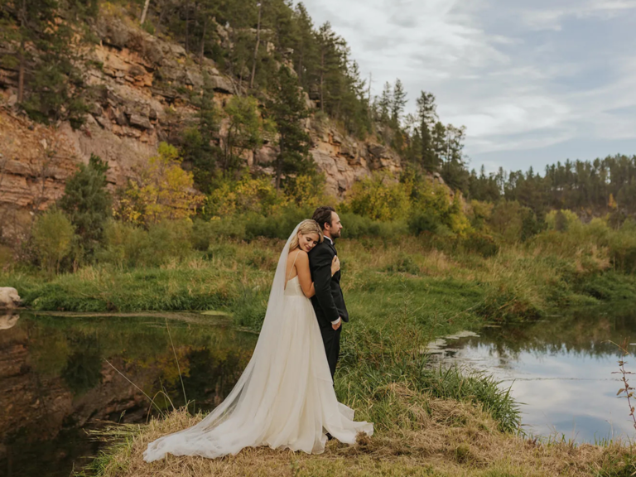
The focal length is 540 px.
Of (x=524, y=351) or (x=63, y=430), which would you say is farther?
(x=524, y=351)

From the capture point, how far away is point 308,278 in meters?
4.73

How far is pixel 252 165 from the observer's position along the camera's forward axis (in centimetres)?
4119

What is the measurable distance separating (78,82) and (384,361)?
27.6 m

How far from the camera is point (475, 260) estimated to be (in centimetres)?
1833

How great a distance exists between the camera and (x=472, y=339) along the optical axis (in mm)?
10836

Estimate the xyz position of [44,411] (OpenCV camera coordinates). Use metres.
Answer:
(-3.25, 2.06, 6.35)

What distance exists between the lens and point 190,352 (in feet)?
30.9

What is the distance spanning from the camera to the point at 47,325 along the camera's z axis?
11.6 meters

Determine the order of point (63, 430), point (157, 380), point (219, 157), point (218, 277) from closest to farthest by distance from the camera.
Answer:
point (63, 430) → point (157, 380) → point (218, 277) → point (219, 157)

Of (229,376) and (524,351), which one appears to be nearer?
(229,376)

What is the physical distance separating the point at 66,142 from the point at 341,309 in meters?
26.4

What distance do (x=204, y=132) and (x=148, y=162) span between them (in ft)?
21.4

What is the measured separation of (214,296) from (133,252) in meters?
4.50

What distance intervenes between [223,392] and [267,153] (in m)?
37.5

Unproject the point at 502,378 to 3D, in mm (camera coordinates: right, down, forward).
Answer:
(2806, 2137, 8156)

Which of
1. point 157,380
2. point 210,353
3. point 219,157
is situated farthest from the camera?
point 219,157

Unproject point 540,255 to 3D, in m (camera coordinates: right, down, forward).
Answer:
(8.04, 0.61, 19.38)

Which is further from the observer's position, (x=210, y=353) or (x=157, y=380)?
(x=210, y=353)

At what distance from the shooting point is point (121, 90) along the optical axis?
34.0 metres

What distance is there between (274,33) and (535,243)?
38642 mm

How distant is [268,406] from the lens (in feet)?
14.9

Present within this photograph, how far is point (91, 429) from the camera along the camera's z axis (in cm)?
575
